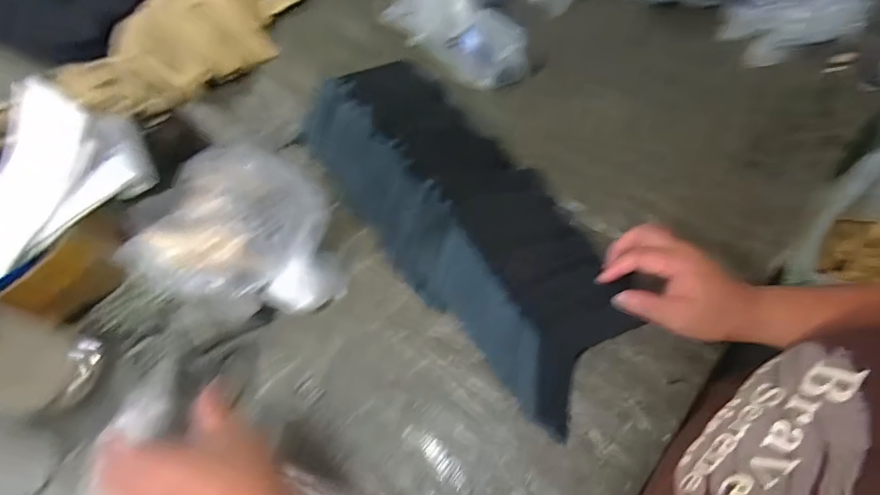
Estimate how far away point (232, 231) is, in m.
0.451
